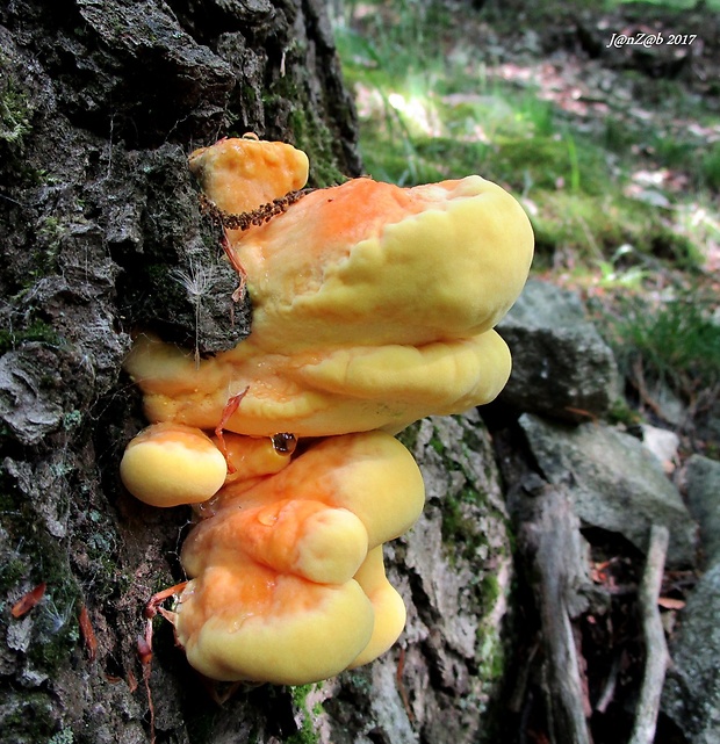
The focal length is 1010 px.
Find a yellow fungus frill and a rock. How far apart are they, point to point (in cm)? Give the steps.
Yellow fungus frill: at (355, 308), depth ≈ 38.7 cm
Rock: at (612, 482), depth ≈ 72.2 cm
Gap in the image plane ≈ 20.9 cm
Depth gap = 72.2 − 38.7 = 33.5 cm
Straight-line distance = √(gap in the image plane² + depth gap²) = √(20.9² + 33.5²) = 39.5 cm
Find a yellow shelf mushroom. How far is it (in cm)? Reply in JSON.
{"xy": [325, 384], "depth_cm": 40.1}
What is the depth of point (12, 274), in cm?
38.1
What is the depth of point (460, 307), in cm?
38.4
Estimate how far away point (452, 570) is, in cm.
59.1
